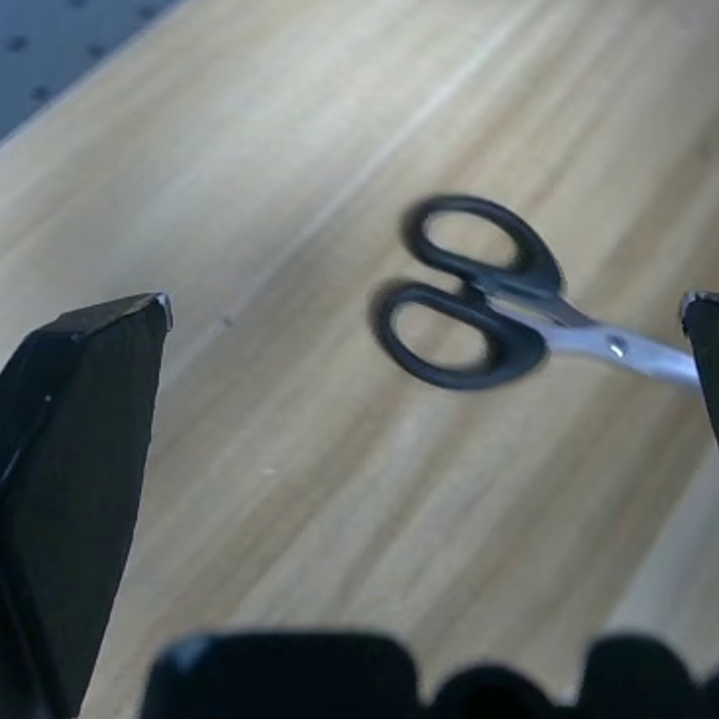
Side to side, the width of the handle at 515,346 is about 0.028 m.
The handle at 515,346 and the scissors at 511,303 sit about 0.014 m from each other.
The camera depth at the handle at 515,346 is 0.236 m.
Based on the photo, the length of the handle at 515,346 is estimated at 0.053 m.
The depth of the scissors is 0.242 m.
